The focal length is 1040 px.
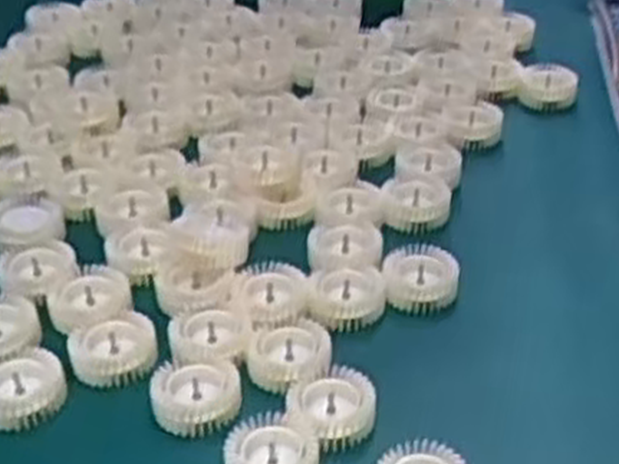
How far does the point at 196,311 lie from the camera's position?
0.41 meters

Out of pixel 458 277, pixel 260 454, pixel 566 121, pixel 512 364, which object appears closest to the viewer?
pixel 260 454

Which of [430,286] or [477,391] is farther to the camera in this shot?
[430,286]

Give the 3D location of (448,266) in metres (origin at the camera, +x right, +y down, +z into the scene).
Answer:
(0.059, 0.014, 0.434)

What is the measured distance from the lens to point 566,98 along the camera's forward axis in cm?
55.8

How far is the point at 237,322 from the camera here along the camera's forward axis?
0.41 metres

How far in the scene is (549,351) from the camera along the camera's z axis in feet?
1.31

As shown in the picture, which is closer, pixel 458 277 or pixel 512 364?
pixel 512 364

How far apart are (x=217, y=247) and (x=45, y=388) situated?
8.6cm

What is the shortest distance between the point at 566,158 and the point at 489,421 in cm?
19.6

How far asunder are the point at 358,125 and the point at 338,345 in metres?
0.15

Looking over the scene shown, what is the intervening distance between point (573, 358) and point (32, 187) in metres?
0.26

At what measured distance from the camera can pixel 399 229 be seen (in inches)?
18.37

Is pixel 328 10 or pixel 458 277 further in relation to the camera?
pixel 328 10

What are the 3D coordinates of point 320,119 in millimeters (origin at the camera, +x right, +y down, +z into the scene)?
(6, -56, 530)

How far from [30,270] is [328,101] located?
0.595ft

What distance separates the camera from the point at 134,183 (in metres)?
0.48

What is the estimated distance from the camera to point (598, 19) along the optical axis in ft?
2.14

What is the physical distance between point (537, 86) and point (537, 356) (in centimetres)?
21.0

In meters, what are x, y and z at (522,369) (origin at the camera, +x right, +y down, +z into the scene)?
(0.081, 0.053, 0.390)

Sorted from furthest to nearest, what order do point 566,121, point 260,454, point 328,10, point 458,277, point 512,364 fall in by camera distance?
point 328,10
point 566,121
point 458,277
point 512,364
point 260,454

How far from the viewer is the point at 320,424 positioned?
364 mm

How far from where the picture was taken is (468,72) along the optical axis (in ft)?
1.87
